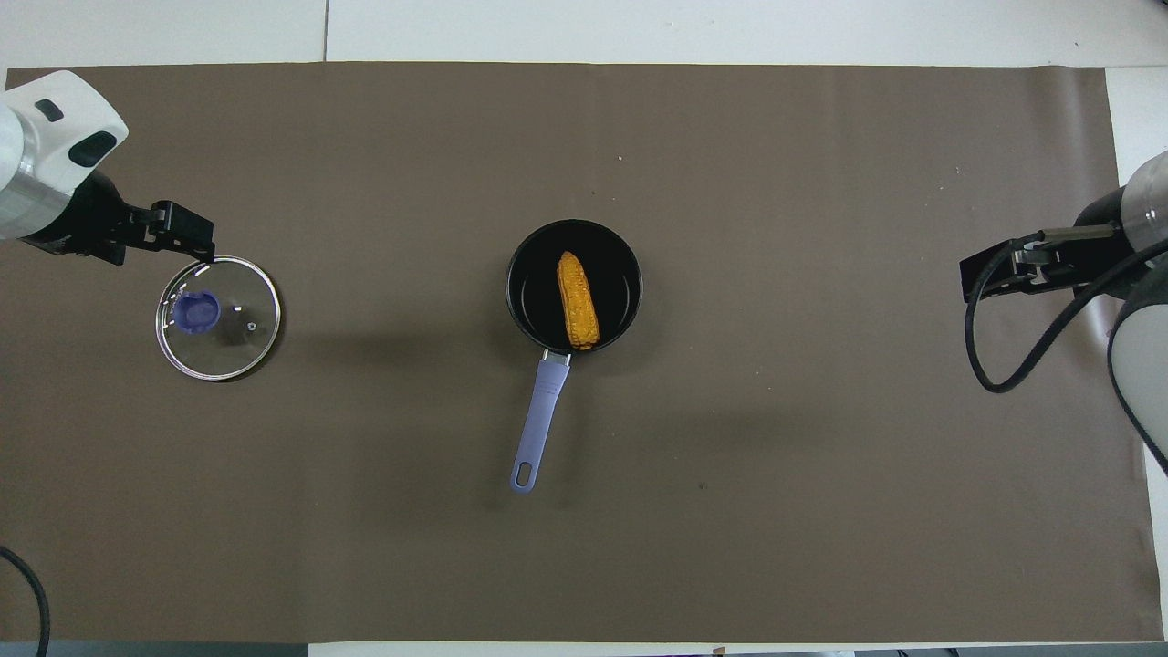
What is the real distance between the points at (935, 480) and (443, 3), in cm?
96.4
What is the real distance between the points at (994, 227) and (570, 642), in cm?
81.0
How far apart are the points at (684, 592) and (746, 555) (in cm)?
9.5
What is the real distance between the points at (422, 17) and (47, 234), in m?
0.608
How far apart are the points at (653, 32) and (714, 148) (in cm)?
19.7
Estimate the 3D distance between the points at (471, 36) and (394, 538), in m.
0.716
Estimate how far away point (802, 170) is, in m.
0.881
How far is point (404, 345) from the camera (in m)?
0.852
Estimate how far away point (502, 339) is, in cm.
85.6
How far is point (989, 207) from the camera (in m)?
0.877
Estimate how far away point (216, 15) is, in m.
0.915
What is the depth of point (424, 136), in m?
0.886
